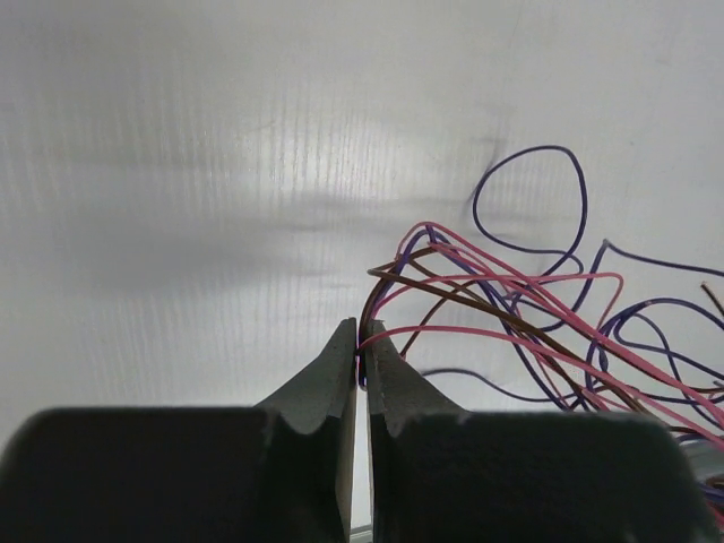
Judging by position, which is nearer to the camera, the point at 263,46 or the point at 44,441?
the point at 44,441

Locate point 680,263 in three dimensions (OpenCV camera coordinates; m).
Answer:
(0.201, -0.014, 0.258)

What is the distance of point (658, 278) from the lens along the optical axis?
257 millimetres

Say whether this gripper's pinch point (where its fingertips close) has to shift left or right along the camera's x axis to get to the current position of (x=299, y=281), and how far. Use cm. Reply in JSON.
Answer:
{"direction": "left", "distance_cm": 2.0}

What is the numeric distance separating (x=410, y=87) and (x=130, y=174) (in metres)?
0.115

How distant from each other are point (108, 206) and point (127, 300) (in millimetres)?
38

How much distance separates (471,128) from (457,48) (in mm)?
33

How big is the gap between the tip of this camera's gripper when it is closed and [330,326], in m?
0.059

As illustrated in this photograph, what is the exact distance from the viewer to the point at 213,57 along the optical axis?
0.519ft

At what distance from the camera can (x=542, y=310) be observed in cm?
23.6

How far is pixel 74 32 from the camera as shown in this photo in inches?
5.72

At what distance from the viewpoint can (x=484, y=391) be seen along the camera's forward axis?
24.5 centimetres

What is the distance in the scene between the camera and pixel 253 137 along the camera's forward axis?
17.1cm

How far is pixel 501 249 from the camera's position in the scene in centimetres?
21.9

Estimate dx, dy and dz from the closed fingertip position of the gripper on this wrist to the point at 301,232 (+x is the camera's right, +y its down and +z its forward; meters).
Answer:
(-0.019, -0.039, 0.039)

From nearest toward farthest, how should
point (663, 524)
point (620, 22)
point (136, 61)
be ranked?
point (663, 524), point (136, 61), point (620, 22)

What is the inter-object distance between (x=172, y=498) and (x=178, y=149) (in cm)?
15.9

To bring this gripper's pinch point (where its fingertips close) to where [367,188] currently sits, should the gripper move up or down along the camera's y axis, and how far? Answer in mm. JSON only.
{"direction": "up", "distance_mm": 59}

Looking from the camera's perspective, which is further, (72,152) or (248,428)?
(72,152)

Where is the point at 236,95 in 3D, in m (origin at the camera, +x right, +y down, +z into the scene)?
(-0.042, -0.071, 0.165)

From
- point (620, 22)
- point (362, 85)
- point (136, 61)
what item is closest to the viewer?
point (136, 61)

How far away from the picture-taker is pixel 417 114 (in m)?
0.185

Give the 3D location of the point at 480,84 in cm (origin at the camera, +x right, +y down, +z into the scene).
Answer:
(5.7, -8.7, 18.8)

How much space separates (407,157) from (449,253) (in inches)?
1.85

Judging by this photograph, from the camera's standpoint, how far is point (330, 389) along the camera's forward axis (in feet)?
0.286

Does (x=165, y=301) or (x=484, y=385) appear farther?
(x=484, y=385)
